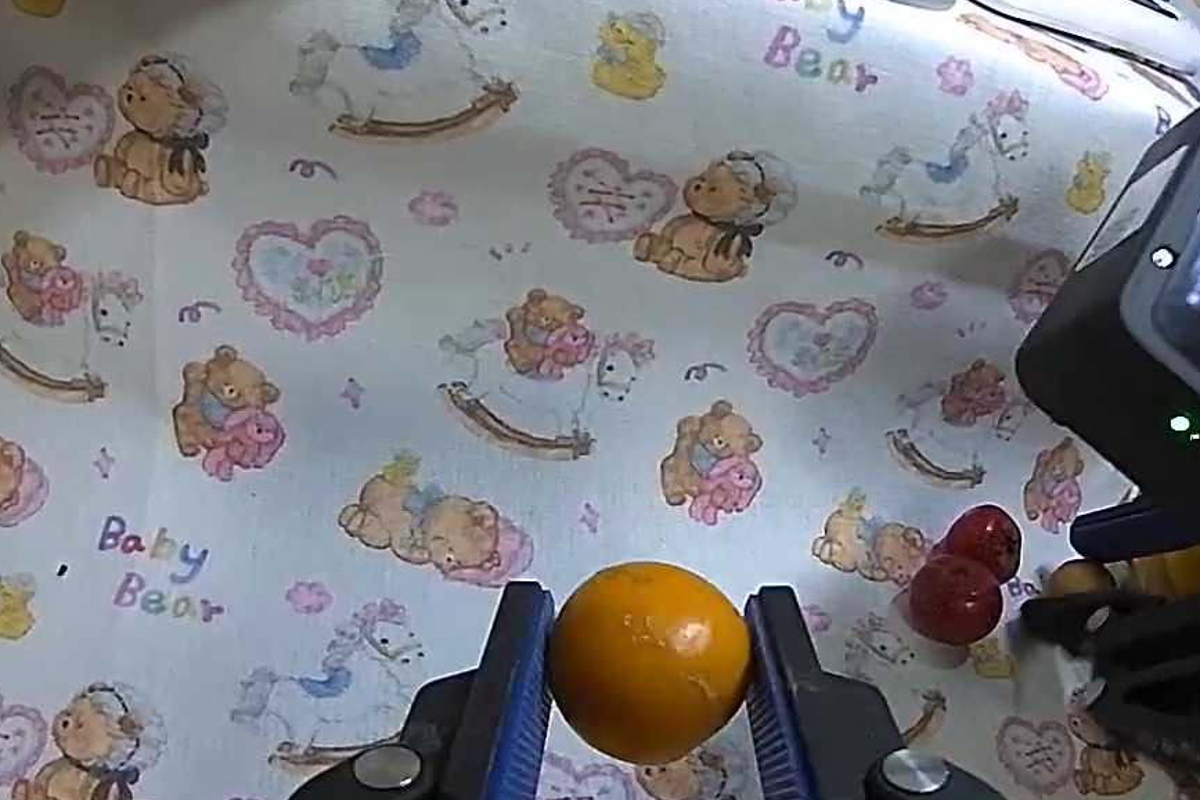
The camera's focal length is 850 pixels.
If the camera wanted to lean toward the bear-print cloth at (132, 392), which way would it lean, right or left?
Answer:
left
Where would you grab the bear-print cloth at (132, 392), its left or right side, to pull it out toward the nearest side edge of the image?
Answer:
left
